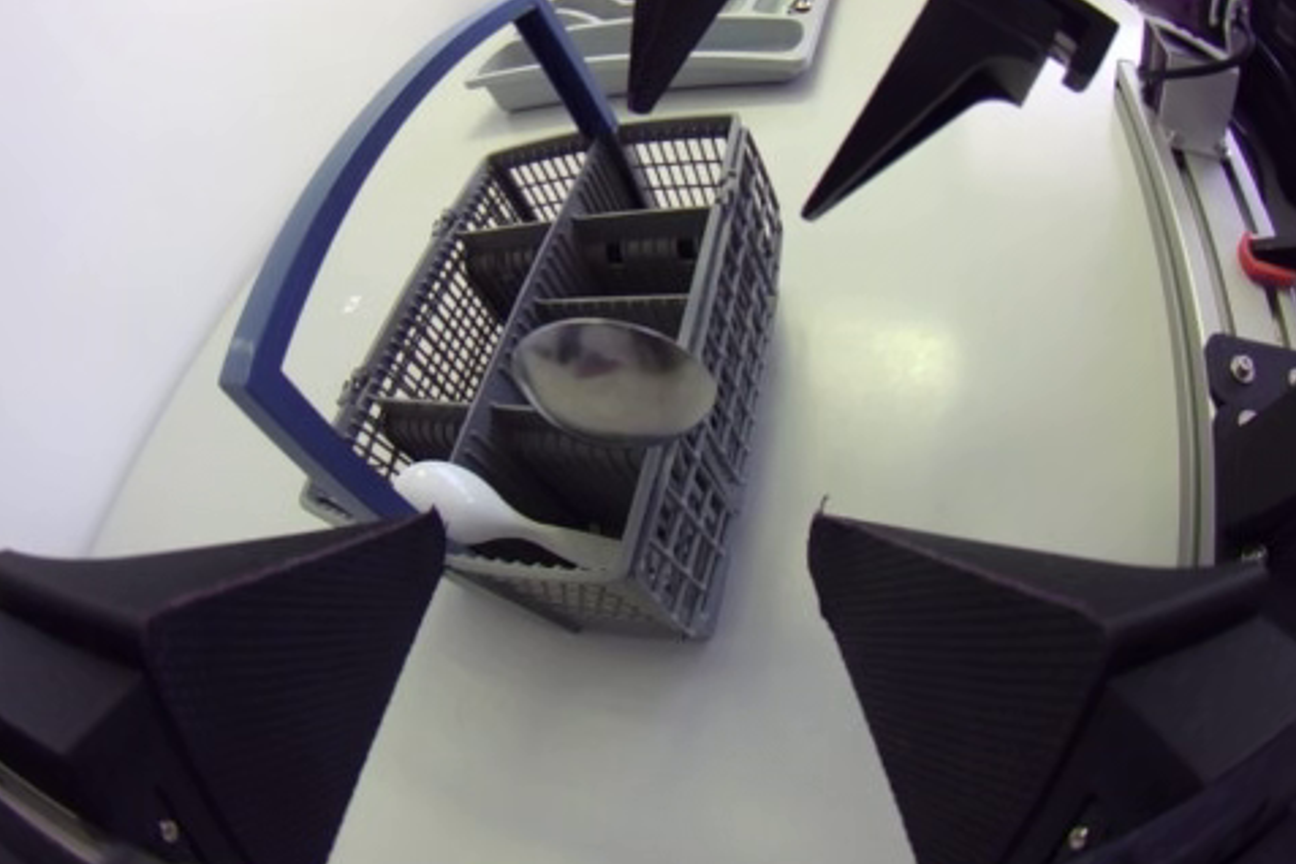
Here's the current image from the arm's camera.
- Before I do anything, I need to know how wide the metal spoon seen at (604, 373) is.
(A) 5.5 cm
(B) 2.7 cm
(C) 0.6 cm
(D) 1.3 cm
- B
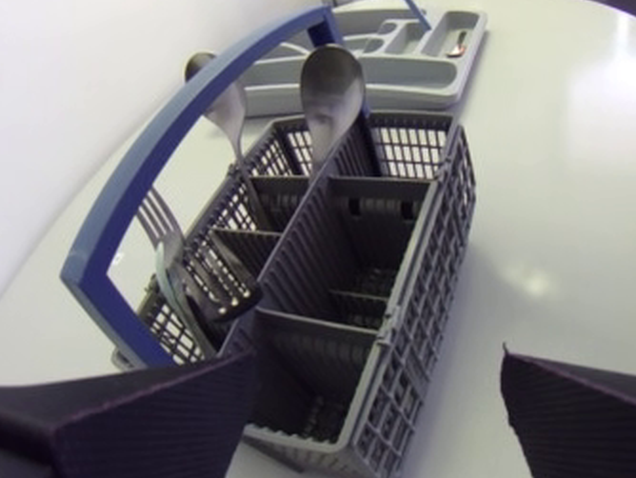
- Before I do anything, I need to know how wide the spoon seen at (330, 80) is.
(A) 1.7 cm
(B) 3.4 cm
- B
